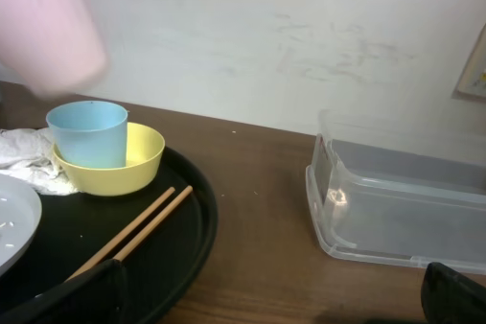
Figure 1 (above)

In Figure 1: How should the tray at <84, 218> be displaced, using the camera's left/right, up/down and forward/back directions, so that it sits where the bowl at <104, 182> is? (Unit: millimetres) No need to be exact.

14 millimetres to the right / 36 millimetres up / 13 millimetres forward

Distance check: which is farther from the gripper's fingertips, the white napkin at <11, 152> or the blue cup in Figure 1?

the white napkin

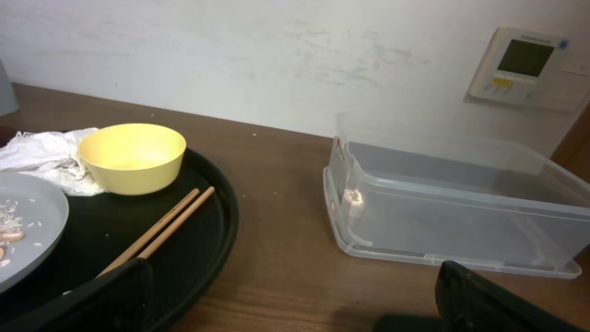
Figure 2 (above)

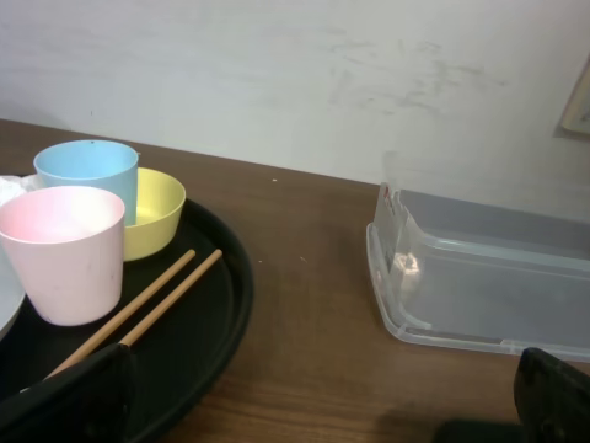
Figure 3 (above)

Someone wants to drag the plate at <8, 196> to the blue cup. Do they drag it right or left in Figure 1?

right

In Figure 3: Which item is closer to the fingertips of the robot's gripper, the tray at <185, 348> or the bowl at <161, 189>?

the tray

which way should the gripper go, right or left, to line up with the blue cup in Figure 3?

left

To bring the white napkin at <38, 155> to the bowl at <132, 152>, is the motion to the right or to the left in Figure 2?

right

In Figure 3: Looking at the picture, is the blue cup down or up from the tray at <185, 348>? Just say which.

up

